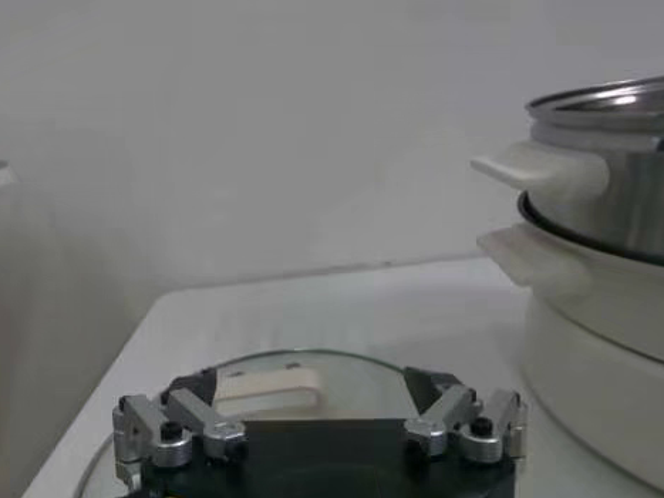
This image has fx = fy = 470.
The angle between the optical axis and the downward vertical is 71°.
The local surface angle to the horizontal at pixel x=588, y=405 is 90°.
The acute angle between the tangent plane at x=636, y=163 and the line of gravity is 2°.
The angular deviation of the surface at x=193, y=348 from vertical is 90°.
